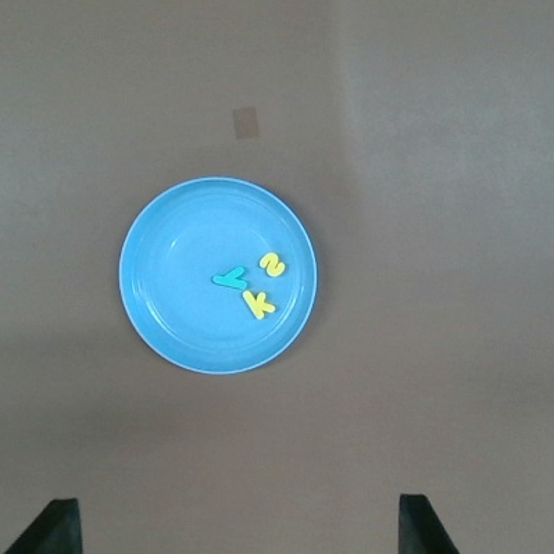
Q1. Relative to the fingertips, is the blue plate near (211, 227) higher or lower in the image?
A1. In the image, the blue plate near (211, 227) appears higher than the fingertips.

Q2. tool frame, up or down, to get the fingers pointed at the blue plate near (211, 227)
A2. Move up.

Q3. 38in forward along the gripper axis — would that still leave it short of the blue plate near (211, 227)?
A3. no

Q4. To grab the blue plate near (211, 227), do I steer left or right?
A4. The blue plate near (211, 227)? left.

